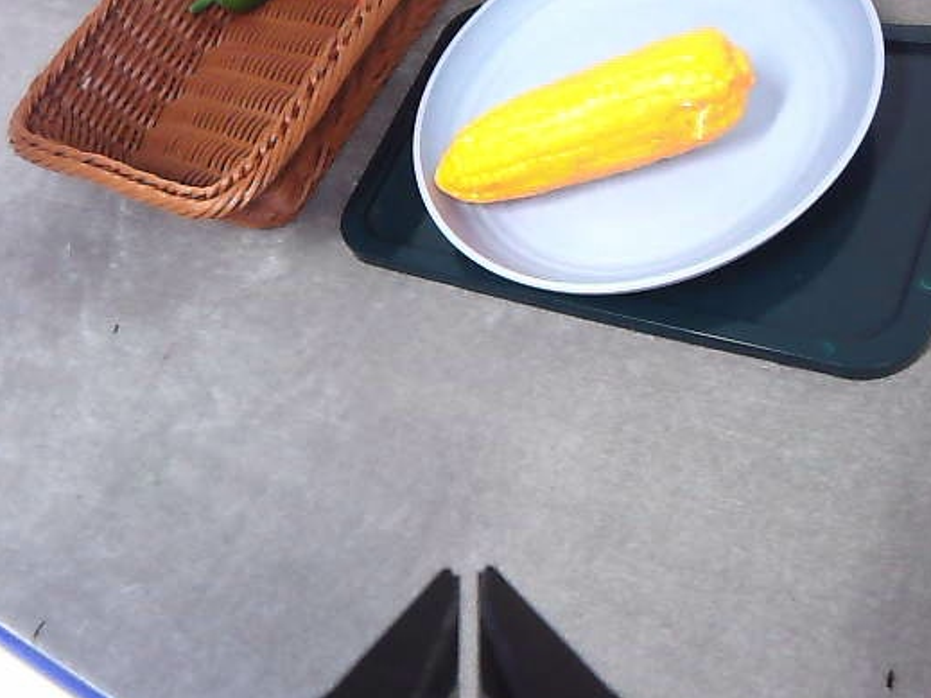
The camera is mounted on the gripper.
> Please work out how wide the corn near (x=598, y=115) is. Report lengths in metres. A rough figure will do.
0.04 metres
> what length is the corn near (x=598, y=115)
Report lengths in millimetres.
136 millimetres
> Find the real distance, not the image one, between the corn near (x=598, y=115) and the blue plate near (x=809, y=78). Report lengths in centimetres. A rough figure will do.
9 centimetres
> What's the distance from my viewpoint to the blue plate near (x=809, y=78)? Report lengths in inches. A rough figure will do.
13 inches
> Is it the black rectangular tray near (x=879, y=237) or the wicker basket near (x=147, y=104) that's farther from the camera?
The wicker basket
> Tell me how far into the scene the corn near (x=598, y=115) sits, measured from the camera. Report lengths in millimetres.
325 millimetres
